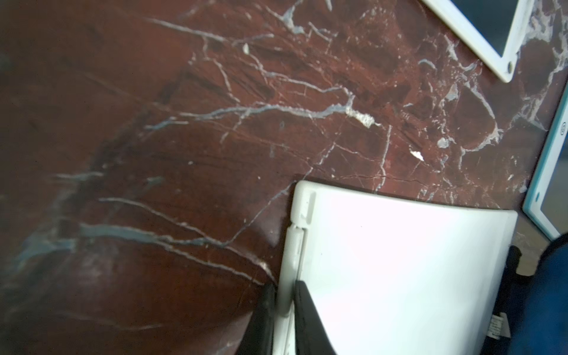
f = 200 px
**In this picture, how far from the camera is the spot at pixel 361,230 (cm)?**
About 11.4 centimeters.

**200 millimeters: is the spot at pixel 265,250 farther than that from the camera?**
No.

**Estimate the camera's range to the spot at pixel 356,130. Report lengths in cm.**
About 10.6 centimeters.

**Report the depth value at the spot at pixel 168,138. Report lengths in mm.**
About 72 millimeters.

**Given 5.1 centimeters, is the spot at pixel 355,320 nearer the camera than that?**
No.

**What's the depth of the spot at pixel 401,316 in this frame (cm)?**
About 14.2 centimeters.

